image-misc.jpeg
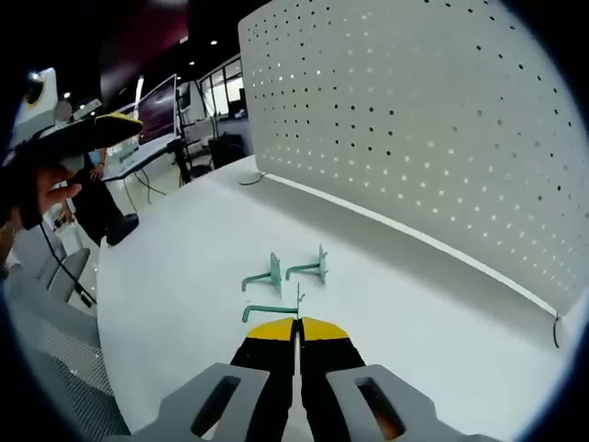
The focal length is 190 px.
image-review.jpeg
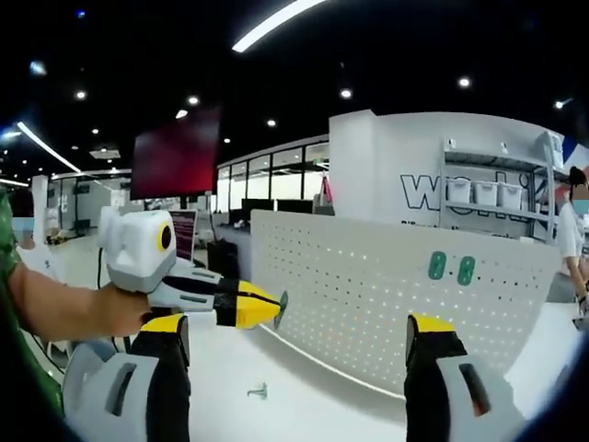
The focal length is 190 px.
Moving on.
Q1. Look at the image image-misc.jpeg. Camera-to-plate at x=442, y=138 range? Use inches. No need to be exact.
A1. 6 inches

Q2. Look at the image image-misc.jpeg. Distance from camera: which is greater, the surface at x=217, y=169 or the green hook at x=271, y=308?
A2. The surface at x=217, y=169

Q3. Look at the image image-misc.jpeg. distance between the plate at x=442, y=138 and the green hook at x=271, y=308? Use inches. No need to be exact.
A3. 10 inches

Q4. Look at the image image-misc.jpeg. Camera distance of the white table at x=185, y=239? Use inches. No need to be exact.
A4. 11 inches

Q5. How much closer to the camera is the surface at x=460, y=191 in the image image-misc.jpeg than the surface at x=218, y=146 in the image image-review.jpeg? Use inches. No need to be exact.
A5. 18 inches

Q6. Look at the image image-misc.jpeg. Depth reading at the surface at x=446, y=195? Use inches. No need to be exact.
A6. 7 inches

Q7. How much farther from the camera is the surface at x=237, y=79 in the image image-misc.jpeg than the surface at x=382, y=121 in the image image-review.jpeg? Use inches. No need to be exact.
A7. 53 inches

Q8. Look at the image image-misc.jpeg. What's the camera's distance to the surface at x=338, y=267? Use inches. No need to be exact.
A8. 8 inches

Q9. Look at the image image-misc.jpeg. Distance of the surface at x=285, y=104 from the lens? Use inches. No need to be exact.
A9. 11 inches

